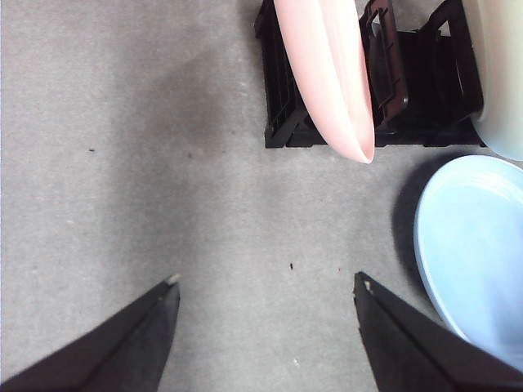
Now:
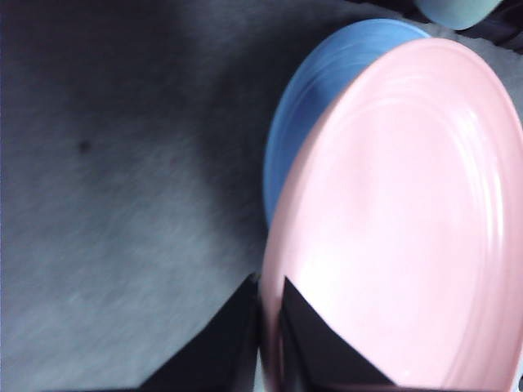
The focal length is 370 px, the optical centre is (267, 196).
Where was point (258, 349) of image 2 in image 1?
on the gripper
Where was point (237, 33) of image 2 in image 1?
[369, 182]
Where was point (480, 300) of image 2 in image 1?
out of view
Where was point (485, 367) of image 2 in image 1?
out of view
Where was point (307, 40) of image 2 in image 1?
[415, 175]
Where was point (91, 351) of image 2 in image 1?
out of view
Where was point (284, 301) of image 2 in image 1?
on the gripper
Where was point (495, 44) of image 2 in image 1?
out of view
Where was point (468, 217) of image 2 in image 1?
out of view
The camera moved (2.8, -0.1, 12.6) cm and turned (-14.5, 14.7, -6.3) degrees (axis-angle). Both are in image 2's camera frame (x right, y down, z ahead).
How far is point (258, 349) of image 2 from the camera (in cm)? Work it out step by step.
Same point in image 1: it moves with the camera, so can't triangulate
Estimated depth ≈ 10.6 cm
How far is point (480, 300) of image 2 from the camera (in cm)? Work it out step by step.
Same point in image 1: out of view, so can't triangulate
Estimated depth ≈ 22.6 cm
